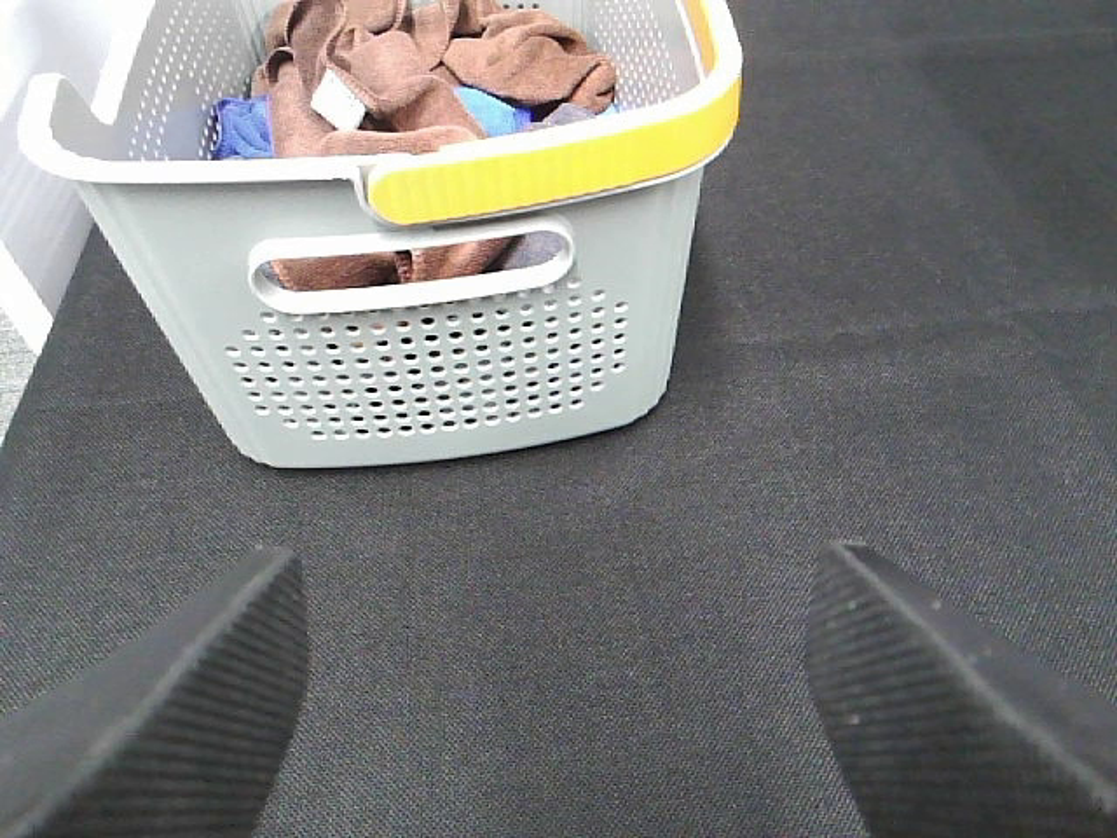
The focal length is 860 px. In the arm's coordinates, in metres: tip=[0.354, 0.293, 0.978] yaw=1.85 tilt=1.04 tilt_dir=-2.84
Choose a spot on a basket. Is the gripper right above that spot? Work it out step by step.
Basket: pixel (438, 350)
Going straight down, the gripper lands: below the image
Offset right in the image ~ -0.053 m
Offset up in the image ~ 0.190 m
Image right, in the arm's axes = (cos(yaw), sin(yaw)) = (cos(1.85), sin(1.85)) = (-0.276, 0.961)
Image up, in the arm's axes = (-sin(yaw), cos(yaw)) = (-0.961, -0.276)
Move = offset right * image right + offset up * image up = -0.053 * (-0.276, 0.961) + 0.190 * (-0.961, -0.276) = (-0.168, -0.103) m
Goal = tip + move = (0.354, 0.293) + (-0.168, -0.103) = (0.186, 0.190) m
Distance to move = sqrt((-0.168)**2 + (-0.103)**2) = 0.197 m
Lined up (within 0.02 m)? 0.197 >= 0.02, so no
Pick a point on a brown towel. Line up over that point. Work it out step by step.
Brown towel: pixel (393, 72)
Going straight down, the gripper lands: below the image
Offset right in the image ~ -0.096 m
Offset up in the image ~ 0.404 m
Image right, in the arm's axes = (cos(yaw), sin(yaw)) = (cos(1.85), sin(1.85)) = (-0.276, 0.961)
Image up, in the arm's axes = (-sin(yaw), cos(yaw)) = (-0.961, -0.276)
Move = offset right * image right + offset up * image up = -0.096 * (-0.276, 0.961) + 0.404 * (-0.961, -0.276) = (-0.362, -0.204) m
Goal = tip + move = (0.354, 0.293) + (-0.362, -0.204) = (-0.008, 0.089) m
Distance to move = sqrt((-0.362)**2 + (-0.204)**2) = 0.416 m
Already lined up (within 0.02 m)? 0.416 >= 0.02, so no
